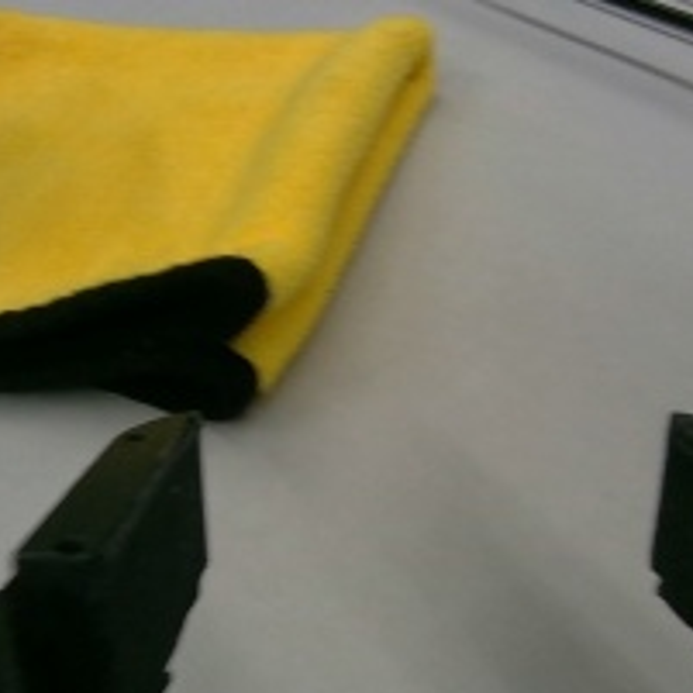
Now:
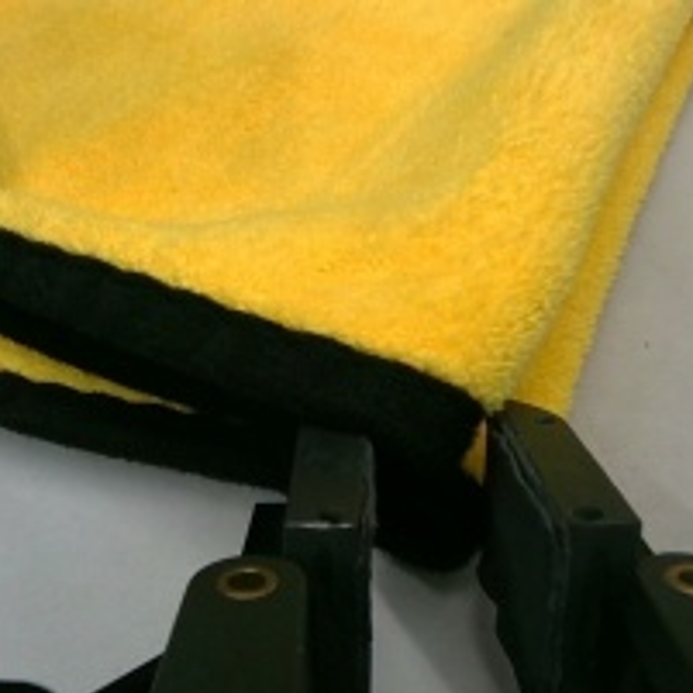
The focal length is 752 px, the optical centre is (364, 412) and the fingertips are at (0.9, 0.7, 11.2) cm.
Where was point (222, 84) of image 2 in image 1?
[111, 161]
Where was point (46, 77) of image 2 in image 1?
out of view
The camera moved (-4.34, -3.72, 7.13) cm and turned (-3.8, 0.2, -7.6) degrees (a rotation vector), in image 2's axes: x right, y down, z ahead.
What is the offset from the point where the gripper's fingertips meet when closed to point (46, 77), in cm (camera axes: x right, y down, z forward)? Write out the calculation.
Match in image 1: out of view, so can't triangulate
Depth ~ 17.0 cm
Right of the camera = (x - centre x) * depth / focal length = (46 - 364) * 17.0 / 752 = -7.2 cm
Down from the camera = (y - centre y) * depth / focal length = (77 - 412) * 17.0 / 752 = -7.6 cm
From the fingertips = (right, down, depth) - fingertips = (-7.2, -7.6, 17.0) - (0.9, 0.7, 11.2) = (-8.1, -8.3, 5.8) cm
Between the fingers? no
